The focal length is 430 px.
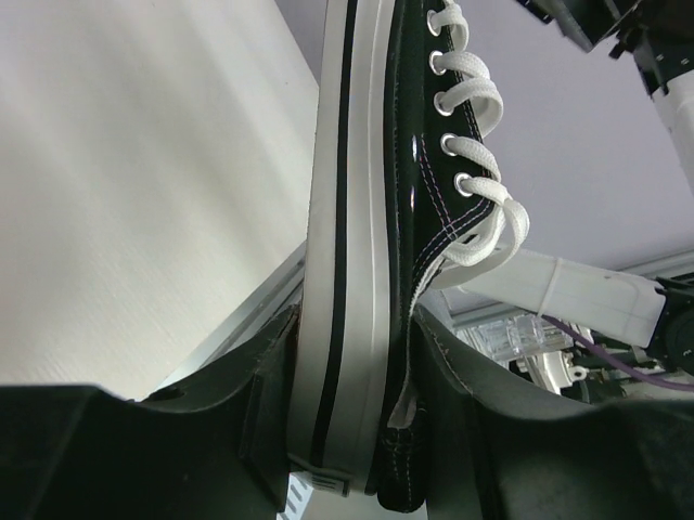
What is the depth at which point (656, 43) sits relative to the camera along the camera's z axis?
1.078 feet

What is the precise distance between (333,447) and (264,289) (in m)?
0.31

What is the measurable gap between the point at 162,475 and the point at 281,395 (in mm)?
54

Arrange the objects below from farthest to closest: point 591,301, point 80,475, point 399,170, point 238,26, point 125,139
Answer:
point 238,26 > point 591,301 > point 125,139 > point 399,170 > point 80,475

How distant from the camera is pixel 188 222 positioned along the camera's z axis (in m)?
0.36

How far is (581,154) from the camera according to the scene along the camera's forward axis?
65.2 centimetres

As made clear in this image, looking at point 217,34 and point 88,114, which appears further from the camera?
point 217,34

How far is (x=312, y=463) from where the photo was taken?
11.5cm

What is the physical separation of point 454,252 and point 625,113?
2.015ft

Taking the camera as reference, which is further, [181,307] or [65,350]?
[181,307]

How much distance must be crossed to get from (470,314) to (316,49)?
559 millimetres

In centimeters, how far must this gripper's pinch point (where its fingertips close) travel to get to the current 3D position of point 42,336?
20.1

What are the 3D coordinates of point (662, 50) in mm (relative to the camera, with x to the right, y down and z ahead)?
(243, -165, 328)

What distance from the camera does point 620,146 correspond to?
2.076 feet

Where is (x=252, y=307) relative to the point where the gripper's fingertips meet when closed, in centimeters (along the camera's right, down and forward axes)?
(-9.4, 2.4, 24.5)

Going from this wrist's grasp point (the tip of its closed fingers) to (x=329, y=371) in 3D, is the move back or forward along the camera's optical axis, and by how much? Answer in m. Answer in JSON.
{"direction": "back", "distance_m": 0.035}

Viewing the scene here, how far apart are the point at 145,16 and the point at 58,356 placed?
32.1cm

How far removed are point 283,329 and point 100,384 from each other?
0.20 meters

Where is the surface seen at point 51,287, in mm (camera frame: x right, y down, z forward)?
(-181, 16, 251)

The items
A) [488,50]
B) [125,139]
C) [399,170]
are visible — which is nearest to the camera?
[399,170]

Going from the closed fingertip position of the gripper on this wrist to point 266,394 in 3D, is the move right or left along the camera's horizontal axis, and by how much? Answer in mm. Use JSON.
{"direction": "left", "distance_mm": 18}

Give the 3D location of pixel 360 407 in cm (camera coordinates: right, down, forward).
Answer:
(0.2, 3.9, 11.3)

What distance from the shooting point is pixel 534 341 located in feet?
2.85

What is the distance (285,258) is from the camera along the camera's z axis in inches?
18.09

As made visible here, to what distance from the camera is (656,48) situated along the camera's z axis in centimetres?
32.9

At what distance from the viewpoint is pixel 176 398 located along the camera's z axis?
0.07m
